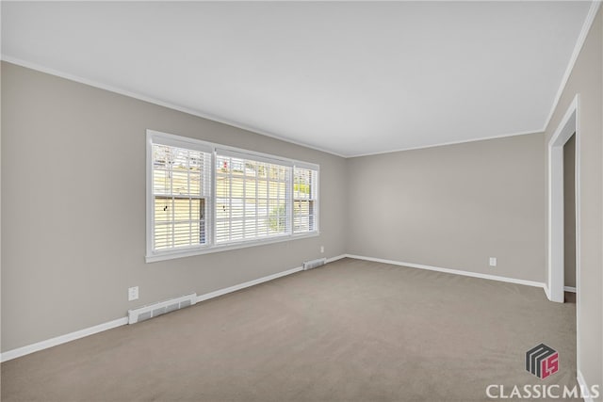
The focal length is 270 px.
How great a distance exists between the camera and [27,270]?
2.34 m

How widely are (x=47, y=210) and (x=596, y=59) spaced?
4256mm

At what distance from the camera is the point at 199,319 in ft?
9.89

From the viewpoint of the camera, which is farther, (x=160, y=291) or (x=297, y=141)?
(x=297, y=141)

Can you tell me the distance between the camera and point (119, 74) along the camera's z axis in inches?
99.7

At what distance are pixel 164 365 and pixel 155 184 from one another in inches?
75.2

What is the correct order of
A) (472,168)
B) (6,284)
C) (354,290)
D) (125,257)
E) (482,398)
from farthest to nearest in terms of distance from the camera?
(472,168) → (354,290) → (125,257) → (6,284) → (482,398)

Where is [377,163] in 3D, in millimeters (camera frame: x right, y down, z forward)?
(1696, -843, 6051)

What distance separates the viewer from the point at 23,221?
232 centimetres

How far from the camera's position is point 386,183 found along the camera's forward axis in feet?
19.4

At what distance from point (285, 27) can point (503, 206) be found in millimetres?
4630

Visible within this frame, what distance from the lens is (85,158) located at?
8.72 feet

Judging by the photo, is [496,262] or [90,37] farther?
[496,262]

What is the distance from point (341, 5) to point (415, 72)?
44.2 inches

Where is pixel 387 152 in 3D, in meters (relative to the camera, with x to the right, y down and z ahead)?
(1.88, -1.05, 5.91)

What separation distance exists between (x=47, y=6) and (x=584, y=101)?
356 centimetres

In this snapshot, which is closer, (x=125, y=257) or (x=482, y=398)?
(x=482, y=398)

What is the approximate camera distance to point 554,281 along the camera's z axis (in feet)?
11.9

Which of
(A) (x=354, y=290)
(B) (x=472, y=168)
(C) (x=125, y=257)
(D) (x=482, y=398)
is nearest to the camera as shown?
(D) (x=482, y=398)

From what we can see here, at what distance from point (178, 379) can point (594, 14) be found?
3.66 m

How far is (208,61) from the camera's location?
2.28m

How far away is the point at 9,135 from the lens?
2.26 metres

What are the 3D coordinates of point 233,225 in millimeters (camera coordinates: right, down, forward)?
(-1014, 364, 4016)
